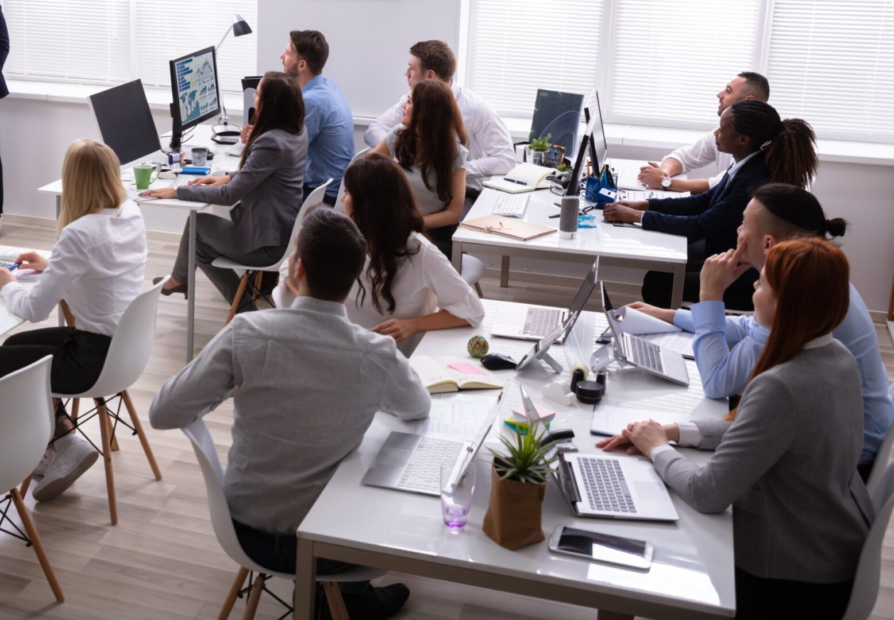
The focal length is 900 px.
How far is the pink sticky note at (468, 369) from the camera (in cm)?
256.4
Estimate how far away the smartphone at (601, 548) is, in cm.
180.4
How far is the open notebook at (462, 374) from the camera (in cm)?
250.0
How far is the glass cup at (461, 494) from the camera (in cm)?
187.5
